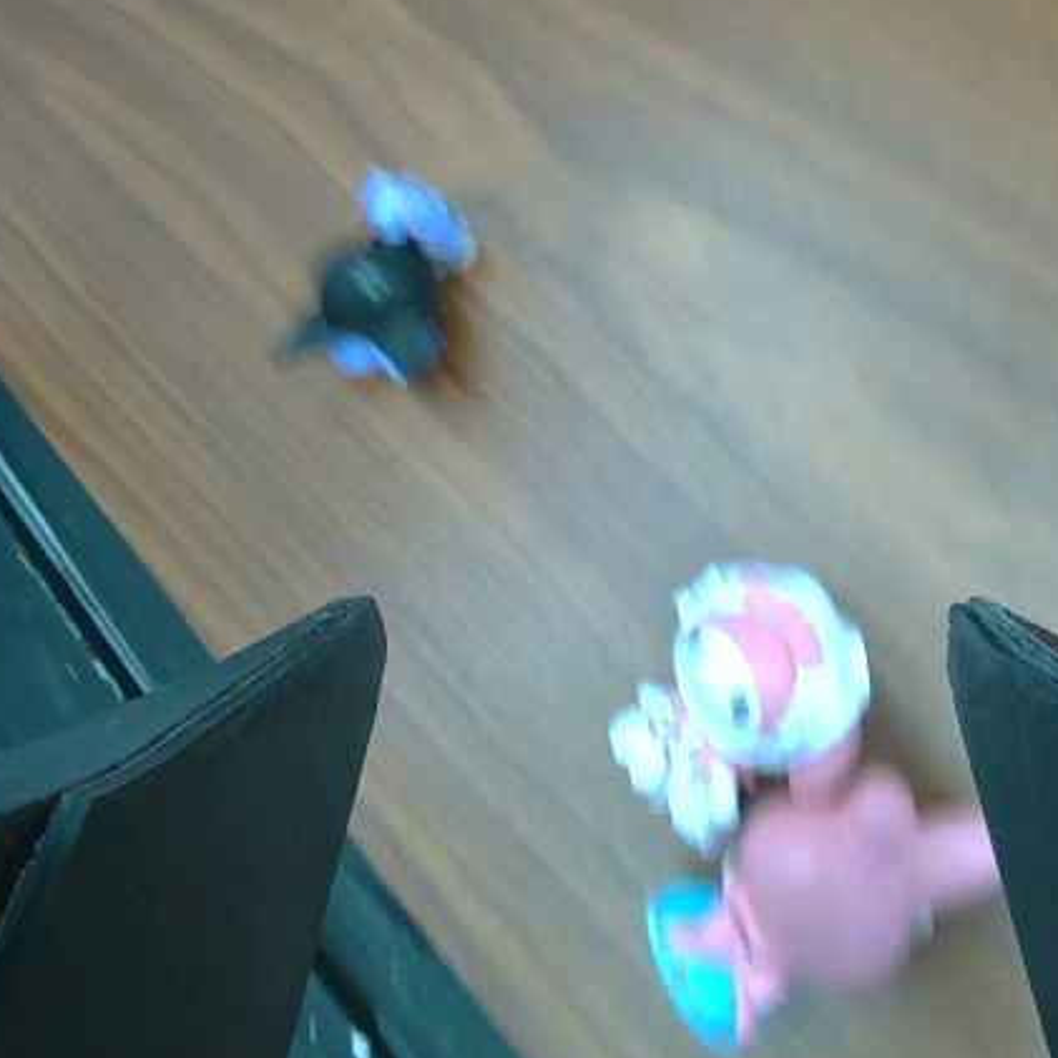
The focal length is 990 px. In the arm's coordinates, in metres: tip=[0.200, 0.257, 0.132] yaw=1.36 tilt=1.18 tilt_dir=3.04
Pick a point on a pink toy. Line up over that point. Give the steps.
Pink toy: pixel (830, 895)
Going straight down, the gripper lands at: (751, 673)
Gap right in the image ≈ 0.015 m
Gap up in the image ≈ -0.047 m
Image right, in the arm's axes = (cos(yaw), sin(yaw)) = (cos(1.36), sin(1.36)) = (0.209, 0.978)
Image up, in the arm's axes = (-sin(yaw), cos(yaw)) = (-0.978, 0.209)
Move = gap right × image right + gap up × image up = 0.015 × (0.209, 0.978) + (-0.047) × (-0.978, 0.209) = (0.049, 0.005) m
Goal = tip + move = (0.200, 0.257) + (0.049, 0.005) = (0.249, 0.262) m
Length of the move = √(0.049² + 0.005²) = 0.049 m
Lined up to begin with (within 0.02 m)? 0.049 ≥ 0.02, so no
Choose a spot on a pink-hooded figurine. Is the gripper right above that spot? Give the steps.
Pink-hooded figurine: pixel (767, 697)
Going straight down, the gripper lands at: (751, 673)
Gap right in the image ≈ 0.003 m
Gap up in the image ≈ -0.005 m
Image right, in the arm's axes = (cos(yaw), sin(yaw)) = (cos(1.36), sin(1.36)) = (0.209, 0.978)
Image up, in the arm's axes = (-sin(yaw), cos(yaw)) = (-0.978, 0.209)
Move = gap right × image right + gap up × image up = 0.003 × (0.209, 0.978) + (-0.005) × (-0.978, 0.209) = (0.006, 0.002) m
Goal = tip + move = (0.200, 0.257) + (0.006, 0.002) = (0.206, 0.259) m
Length of the move = √(0.006² + 0.002²) = 0.006 m
Lined up (within 0.02 m)? 0.006 < 0.02, so yes
